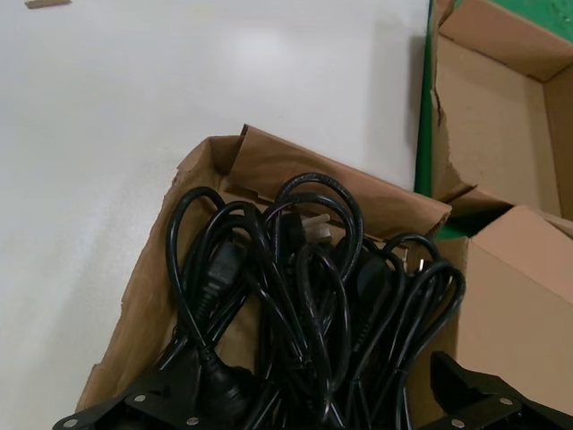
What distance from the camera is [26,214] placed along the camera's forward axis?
23.9cm

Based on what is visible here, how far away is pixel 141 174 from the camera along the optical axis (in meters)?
0.271

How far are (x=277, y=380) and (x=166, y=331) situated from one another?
8.2 cm

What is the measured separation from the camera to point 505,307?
0.306m

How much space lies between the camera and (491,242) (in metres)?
0.300

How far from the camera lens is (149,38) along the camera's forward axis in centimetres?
31.2

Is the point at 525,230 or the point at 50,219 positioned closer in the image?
the point at 50,219

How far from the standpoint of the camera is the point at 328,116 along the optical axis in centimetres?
34.1

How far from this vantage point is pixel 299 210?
0.931ft

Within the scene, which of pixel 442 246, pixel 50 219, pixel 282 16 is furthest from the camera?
pixel 282 16

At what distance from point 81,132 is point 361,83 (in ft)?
0.876

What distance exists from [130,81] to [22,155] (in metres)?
0.100

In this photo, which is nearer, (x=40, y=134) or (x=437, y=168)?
(x=40, y=134)

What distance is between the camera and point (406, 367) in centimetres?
23.7

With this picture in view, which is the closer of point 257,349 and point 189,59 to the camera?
point 257,349

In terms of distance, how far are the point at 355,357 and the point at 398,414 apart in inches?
1.89

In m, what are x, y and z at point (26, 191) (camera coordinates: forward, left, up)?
(0.244, 0.184, 0.018)

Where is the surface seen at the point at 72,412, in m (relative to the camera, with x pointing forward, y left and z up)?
(0.213, 0.133, -0.120)

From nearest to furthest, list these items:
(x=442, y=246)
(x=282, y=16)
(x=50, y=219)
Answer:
1. (x=50, y=219)
2. (x=442, y=246)
3. (x=282, y=16)

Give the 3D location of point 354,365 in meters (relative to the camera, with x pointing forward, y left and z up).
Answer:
(0.224, -0.042, -0.095)

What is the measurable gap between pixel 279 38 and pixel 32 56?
0.713ft

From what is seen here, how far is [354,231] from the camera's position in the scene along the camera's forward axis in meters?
0.242

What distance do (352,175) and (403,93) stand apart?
178mm
